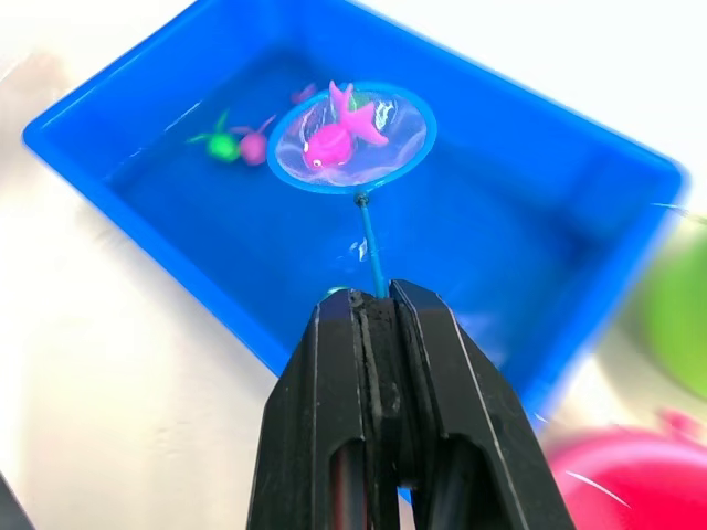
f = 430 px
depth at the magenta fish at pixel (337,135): 8 in
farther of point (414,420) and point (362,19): point (362,19)
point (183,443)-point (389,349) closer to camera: point (389,349)
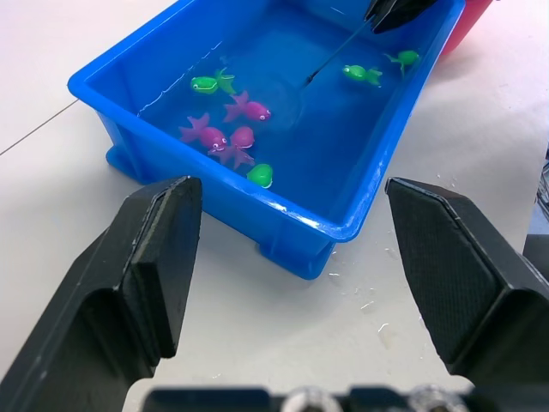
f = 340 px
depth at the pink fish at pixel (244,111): 12 in
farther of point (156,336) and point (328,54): point (328,54)
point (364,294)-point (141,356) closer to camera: point (141,356)
